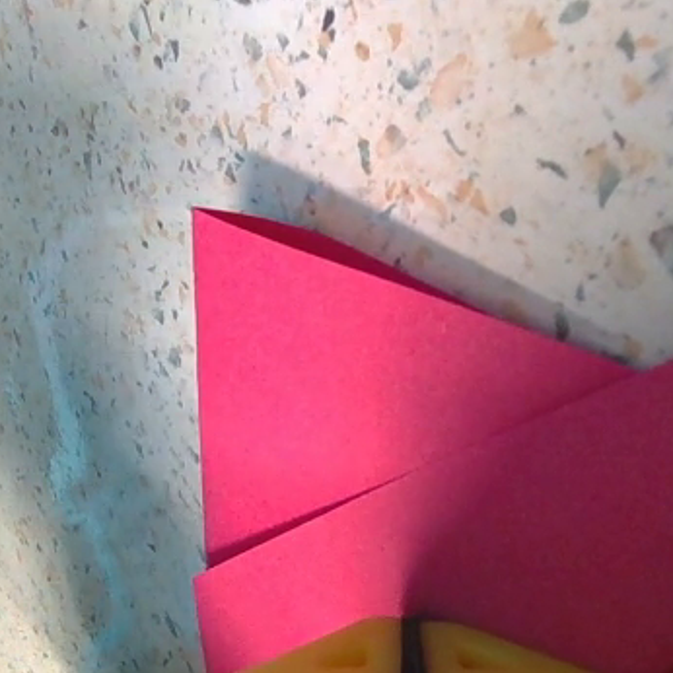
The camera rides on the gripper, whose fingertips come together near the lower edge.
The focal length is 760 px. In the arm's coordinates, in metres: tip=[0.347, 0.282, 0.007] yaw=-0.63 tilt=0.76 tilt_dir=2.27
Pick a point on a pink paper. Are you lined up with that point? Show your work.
Pink paper: at (637, 520)
Going straight down, the gripper lands at: (424, 649)
Offset right in the image ≈ 0.028 m
Offset up in the image ≈ 0.029 m
Image right, in the arm's axes = (cos(yaw), sin(yaw)) = (cos(-0.63), sin(-0.63)) = (0.808, -0.589)
Image up, in the arm's axes = (-sin(yaw), cos(yaw)) = (0.589, 0.808)
Move = offset right * image right + offset up * image up = 0.028 * (0.808, -0.589) + 0.029 * (0.589, 0.808) = (0.040, 0.007) m
Goal = tip + move = (0.347, 0.282) + (0.040, 0.007) = (0.387, 0.289) m
Distance to move = sqrt(0.040^2 + 0.007^2) = 0.041 m
Lined up (within 0.02 m)? 0.041 >= 0.02, so no
